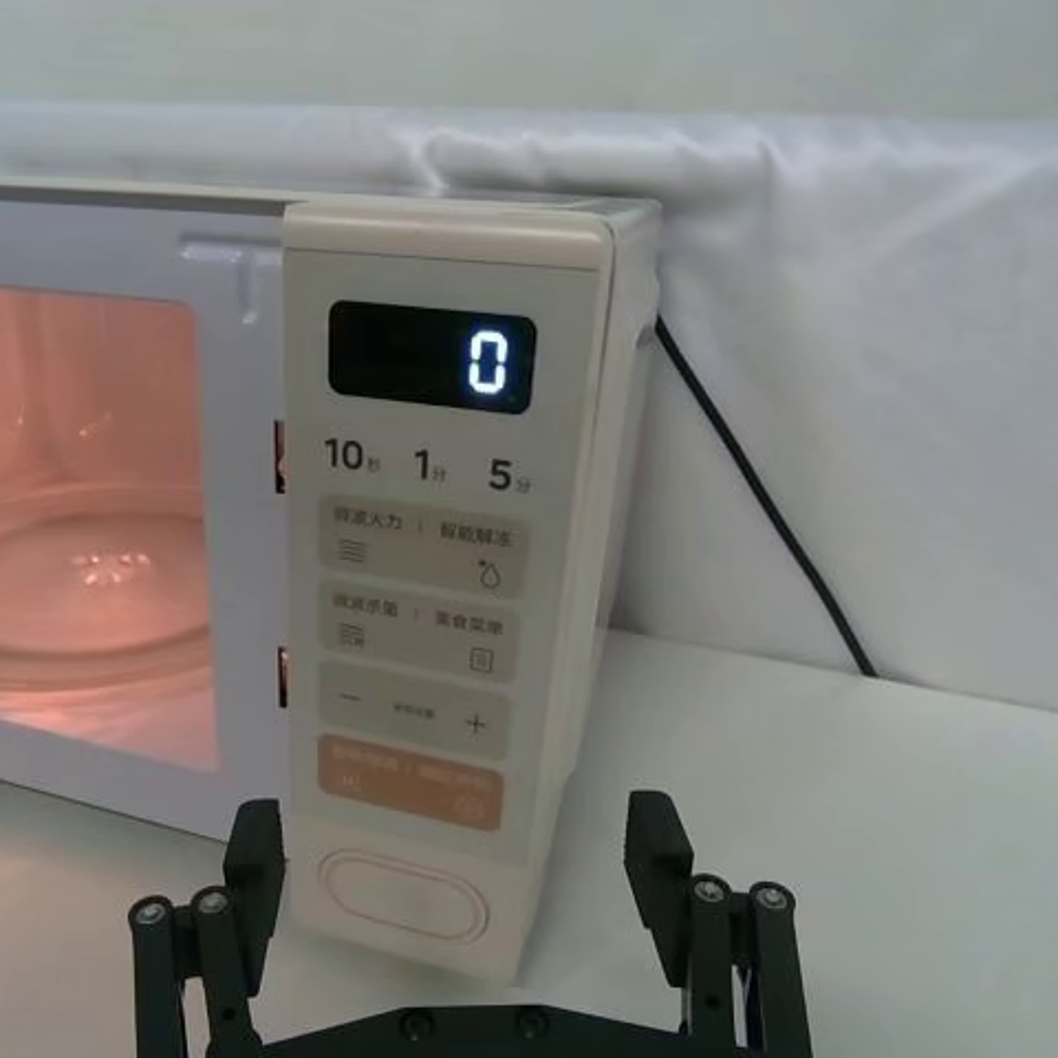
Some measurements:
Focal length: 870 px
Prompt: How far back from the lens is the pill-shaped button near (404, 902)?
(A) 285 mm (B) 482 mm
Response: (A) 285 mm

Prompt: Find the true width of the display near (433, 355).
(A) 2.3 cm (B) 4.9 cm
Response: (A) 2.3 cm

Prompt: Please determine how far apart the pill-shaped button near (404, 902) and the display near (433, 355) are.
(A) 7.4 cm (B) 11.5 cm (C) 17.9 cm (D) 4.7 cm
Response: (C) 17.9 cm

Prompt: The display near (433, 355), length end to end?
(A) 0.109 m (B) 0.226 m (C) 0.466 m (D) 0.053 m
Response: (D) 0.053 m

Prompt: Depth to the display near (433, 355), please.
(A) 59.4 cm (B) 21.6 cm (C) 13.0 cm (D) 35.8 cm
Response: (B) 21.6 cm

